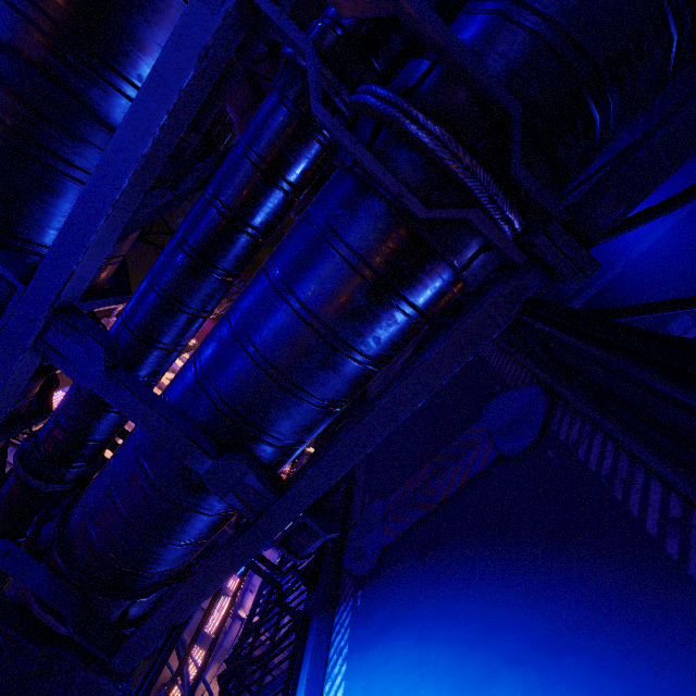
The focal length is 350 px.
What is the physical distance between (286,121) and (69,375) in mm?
2479

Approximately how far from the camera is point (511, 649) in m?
2.12

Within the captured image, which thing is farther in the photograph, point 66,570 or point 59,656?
point 59,656

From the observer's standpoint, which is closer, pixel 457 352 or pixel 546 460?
pixel 457 352

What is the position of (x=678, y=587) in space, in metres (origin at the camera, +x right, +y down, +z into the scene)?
(1.64, 1.19, 1.73)

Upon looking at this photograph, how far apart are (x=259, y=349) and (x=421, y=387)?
1.17 meters

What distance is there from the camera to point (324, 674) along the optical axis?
127 inches

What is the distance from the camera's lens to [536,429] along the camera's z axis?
3.27m

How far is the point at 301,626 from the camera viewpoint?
3646mm

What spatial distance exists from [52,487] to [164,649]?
2.41 meters

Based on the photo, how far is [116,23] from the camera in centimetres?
217

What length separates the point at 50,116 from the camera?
6.98 ft

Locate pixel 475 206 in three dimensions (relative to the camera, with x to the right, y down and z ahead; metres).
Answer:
(0.73, -0.81, 2.00)

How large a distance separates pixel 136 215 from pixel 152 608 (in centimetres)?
398

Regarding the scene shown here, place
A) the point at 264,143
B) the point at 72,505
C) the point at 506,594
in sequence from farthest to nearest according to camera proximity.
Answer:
1. the point at 72,505
2. the point at 264,143
3. the point at 506,594

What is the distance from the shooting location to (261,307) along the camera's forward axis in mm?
2514

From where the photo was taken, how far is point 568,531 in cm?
237

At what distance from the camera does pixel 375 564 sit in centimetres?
374

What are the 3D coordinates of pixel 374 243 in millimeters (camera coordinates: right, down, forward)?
(170, -668, 2215)

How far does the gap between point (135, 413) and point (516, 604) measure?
2.85m

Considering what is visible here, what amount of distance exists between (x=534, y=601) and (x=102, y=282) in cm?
453

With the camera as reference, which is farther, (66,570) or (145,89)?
(66,570)

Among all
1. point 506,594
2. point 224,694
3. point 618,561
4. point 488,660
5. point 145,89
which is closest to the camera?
point 145,89
